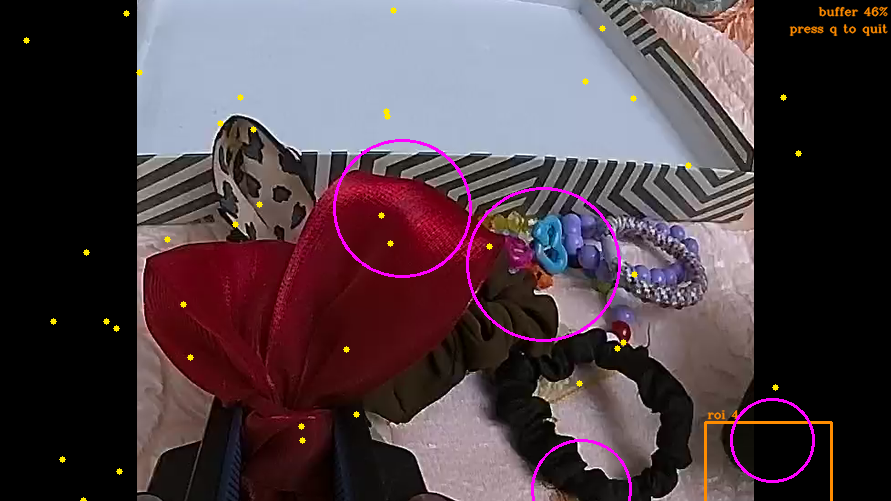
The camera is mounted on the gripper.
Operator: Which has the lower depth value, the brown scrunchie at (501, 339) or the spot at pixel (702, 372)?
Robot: The brown scrunchie at (501, 339).
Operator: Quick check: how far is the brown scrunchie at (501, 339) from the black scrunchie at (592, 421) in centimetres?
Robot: 6 cm.
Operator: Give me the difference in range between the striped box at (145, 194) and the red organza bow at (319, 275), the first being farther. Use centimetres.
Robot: 7 cm.
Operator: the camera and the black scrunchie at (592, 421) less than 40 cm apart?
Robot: Yes.
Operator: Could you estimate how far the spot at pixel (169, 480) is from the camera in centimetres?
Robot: 8 cm.
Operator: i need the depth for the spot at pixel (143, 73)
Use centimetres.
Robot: 25 cm.
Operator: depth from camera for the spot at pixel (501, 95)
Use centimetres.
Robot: 30 cm.
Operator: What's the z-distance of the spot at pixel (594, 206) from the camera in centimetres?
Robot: 24 cm.
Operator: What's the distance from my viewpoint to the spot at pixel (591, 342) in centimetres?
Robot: 19 cm.
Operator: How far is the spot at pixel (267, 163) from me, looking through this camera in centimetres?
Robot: 14 cm.
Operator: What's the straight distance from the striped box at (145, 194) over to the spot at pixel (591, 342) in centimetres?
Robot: 17 cm.
